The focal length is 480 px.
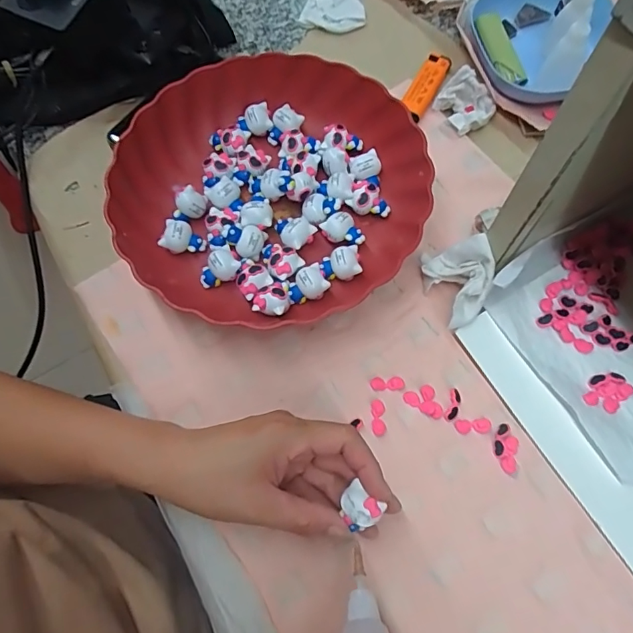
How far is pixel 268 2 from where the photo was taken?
0.517 m

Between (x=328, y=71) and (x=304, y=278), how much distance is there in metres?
0.189

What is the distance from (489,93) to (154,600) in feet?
1.677

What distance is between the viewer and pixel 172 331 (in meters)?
0.378

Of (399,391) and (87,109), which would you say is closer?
(399,391)

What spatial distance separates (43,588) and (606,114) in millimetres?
382

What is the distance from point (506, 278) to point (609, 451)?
0.434 feet

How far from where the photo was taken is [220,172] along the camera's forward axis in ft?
1.340

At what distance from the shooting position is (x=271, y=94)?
426mm

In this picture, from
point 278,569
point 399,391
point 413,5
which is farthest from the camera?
point 413,5

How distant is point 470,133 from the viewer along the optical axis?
1.450 feet

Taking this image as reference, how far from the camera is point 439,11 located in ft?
1.627

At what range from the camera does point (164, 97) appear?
0.406 metres

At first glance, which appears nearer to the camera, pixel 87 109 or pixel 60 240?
pixel 60 240

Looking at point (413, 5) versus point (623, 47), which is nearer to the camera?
point (623, 47)

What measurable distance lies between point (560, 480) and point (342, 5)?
0.490 meters

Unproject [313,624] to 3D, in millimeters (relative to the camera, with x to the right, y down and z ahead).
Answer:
(-2, 192, 299)

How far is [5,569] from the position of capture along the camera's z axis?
24.9cm

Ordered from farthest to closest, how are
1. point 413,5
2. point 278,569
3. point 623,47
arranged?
point 413,5 > point 278,569 > point 623,47

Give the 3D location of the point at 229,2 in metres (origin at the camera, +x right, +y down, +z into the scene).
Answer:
(-0.094, -0.339, 0.518)

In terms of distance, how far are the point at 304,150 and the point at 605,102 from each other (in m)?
0.248

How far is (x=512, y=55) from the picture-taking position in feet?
1.612

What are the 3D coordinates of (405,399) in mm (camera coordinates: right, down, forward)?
(65, 60, 349)
